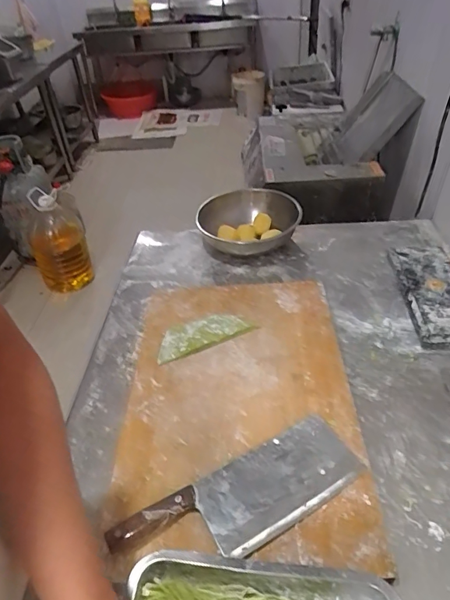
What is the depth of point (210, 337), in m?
0.82
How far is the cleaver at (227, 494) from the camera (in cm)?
57.5
